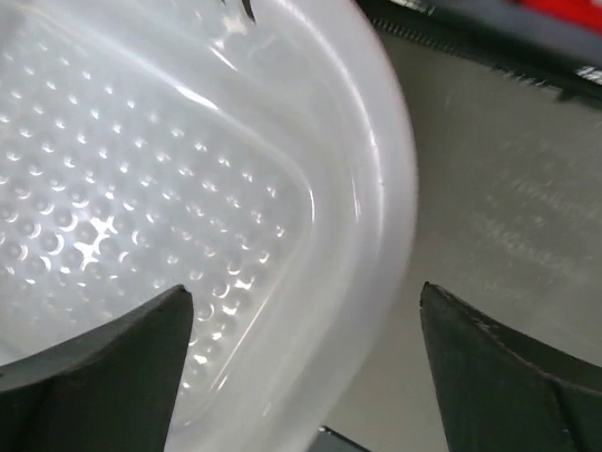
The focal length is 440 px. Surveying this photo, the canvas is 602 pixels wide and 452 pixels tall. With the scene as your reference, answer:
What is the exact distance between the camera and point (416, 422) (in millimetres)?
292

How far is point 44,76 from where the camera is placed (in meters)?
0.30

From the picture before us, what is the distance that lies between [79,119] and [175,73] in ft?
0.27

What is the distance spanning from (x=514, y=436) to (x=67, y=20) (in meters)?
0.33

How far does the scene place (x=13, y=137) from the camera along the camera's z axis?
321 millimetres

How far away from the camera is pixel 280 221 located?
0.28 m

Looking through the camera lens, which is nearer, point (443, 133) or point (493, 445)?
point (493, 445)

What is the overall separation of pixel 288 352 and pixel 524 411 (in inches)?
9.41

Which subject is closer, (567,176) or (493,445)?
(493,445)

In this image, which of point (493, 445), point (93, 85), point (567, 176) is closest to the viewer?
point (493, 445)

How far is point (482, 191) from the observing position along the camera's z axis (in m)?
0.24

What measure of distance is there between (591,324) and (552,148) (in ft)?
0.35

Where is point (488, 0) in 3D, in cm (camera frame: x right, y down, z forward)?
(6.3, -7.5, 14.3)

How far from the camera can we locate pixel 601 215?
0.754 ft

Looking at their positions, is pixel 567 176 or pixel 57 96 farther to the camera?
pixel 57 96

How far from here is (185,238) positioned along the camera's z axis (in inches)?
11.96

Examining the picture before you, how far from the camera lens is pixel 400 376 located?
0.29 m

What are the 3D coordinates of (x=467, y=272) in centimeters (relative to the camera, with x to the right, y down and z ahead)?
(10.0, 2.8, 25.7)

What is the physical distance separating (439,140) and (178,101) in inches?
6.37

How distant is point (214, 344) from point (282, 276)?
0.260 ft

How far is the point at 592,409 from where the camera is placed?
0.06m

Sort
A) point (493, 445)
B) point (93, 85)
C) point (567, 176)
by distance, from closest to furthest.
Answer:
point (493, 445), point (567, 176), point (93, 85)

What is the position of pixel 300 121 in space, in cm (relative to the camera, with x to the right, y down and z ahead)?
(0.0, -6.2, 26.0)
